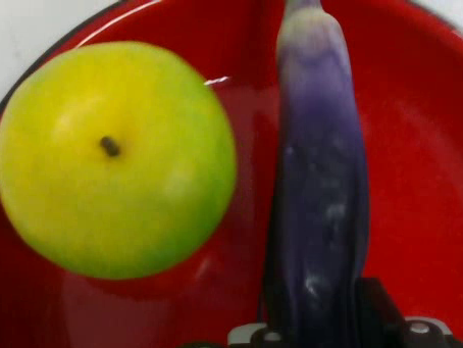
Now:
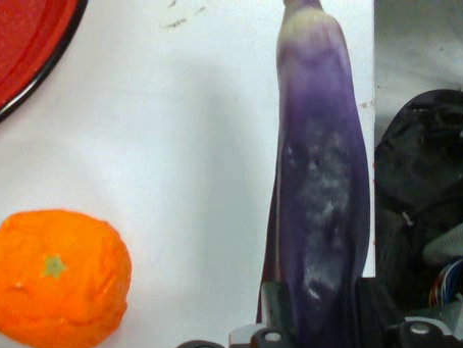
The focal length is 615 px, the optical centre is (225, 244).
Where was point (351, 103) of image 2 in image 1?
moved
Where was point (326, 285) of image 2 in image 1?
moved
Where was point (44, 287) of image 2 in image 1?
out of view
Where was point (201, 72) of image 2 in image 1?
out of view
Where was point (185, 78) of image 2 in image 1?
out of view
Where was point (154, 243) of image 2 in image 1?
out of view
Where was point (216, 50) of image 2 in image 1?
out of view
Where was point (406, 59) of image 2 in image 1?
out of view
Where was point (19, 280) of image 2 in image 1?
out of view
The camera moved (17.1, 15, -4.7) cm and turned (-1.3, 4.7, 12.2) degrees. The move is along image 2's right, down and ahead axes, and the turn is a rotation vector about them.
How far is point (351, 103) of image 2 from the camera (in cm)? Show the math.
In image 1: it moved, so can't triangulate
Depth by eye ≈ 20.1 cm
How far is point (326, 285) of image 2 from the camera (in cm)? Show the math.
In image 1: it moved, so can't triangulate
Depth by eye ≈ 18.5 cm
